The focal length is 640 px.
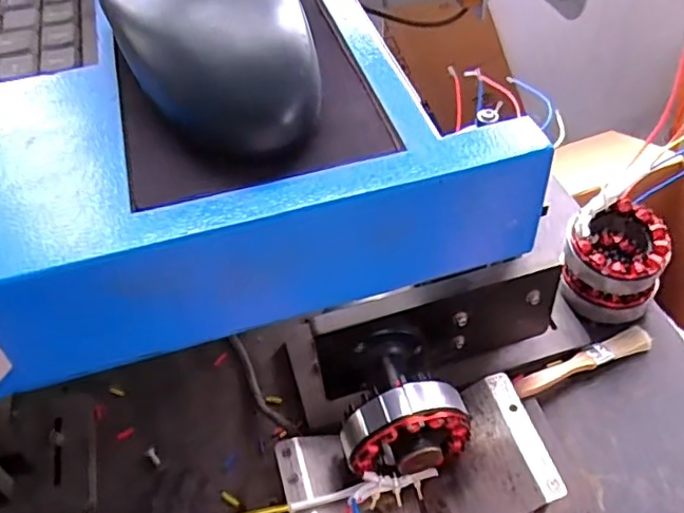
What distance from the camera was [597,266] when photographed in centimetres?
53.5

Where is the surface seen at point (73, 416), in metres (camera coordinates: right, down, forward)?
(-0.222, 0.133, 0.543)

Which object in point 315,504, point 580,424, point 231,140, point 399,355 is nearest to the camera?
point 231,140

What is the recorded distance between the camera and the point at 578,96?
1396 millimetres

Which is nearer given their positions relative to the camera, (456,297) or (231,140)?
(231,140)

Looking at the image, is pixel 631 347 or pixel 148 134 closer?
pixel 148 134

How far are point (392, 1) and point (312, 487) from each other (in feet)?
1.256

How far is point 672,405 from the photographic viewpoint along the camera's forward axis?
0.521 m

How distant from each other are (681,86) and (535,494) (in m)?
1.187

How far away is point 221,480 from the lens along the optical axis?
0.505 meters

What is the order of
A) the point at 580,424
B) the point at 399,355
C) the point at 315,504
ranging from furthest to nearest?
the point at 580,424 > the point at 399,355 > the point at 315,504

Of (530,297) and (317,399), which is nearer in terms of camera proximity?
(530,297)

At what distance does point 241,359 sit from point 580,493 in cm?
30.3

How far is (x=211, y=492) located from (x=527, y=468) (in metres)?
0.240

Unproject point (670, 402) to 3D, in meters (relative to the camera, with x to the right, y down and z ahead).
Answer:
(0.278, 0.124, 0.523)

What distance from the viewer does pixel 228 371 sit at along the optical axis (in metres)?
0.571

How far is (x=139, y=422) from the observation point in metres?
0.544

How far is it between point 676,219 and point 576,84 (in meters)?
0.395

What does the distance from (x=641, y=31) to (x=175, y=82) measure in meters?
1.383

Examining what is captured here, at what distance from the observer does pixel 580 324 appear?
556 millimetres

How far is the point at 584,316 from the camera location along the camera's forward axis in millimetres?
580

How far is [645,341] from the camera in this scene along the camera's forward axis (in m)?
0.554

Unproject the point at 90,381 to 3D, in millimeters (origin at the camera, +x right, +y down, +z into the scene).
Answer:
(-218, 109, 569)
